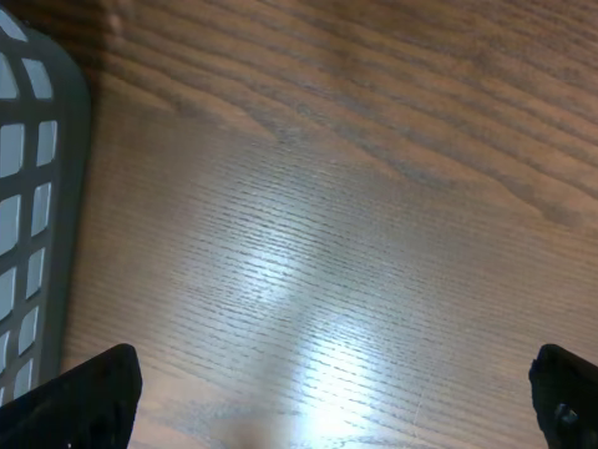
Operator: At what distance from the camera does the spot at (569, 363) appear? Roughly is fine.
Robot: 8 centimetres
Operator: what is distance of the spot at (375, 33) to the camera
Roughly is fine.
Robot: 21 centimetres
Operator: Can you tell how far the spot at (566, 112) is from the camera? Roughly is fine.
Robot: 21 centimetres
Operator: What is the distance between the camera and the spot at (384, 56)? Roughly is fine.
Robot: 22 centimetres
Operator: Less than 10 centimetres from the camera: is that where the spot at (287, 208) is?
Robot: nope
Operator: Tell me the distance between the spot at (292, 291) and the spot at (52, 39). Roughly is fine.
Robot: 20 centimetres
